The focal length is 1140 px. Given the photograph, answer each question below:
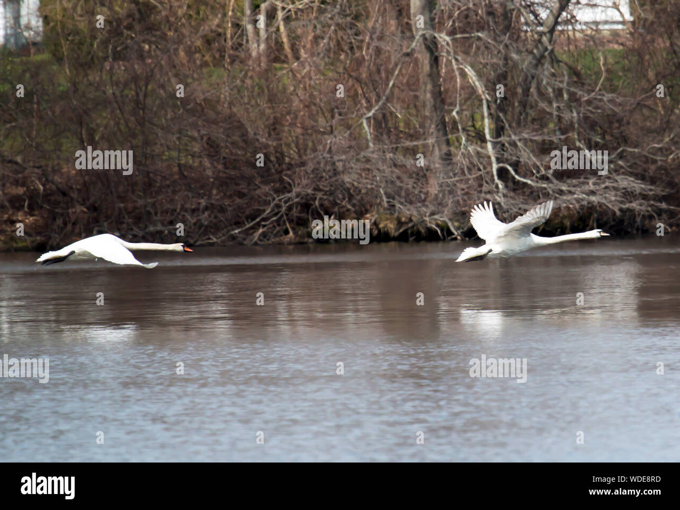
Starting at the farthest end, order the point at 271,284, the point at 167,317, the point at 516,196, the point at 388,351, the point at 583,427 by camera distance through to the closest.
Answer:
the point at 516,196
the point at 271,284
the point at 167,317
the point at 388,351
the point at 583,427

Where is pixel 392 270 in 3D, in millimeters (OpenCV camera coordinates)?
(870, 253, 19031)

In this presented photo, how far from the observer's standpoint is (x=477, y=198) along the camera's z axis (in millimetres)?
25170

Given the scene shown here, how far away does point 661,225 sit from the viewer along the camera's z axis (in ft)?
89.3

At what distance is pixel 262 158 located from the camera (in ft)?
89.6

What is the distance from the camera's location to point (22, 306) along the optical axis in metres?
15.1

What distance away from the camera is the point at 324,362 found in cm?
1000

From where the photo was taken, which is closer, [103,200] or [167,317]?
[167,317]

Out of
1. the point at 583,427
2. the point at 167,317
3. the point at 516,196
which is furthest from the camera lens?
the point at 516,196

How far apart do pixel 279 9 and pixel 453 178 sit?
7.28m

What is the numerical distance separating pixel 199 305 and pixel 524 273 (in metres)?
5.95

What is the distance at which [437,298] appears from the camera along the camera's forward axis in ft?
48.7

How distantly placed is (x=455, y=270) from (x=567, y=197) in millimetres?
6249

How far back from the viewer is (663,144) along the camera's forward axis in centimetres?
2762

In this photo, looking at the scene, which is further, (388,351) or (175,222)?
(175,222)

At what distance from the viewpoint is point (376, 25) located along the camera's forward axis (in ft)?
92.4

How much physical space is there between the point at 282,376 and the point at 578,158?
19674 millimetres

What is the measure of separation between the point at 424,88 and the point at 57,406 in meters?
20.8

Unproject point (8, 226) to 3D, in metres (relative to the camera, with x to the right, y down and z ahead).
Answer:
(-7.85, -0.68, 27.05)

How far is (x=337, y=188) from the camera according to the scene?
26.9 meters

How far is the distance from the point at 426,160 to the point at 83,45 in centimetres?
988
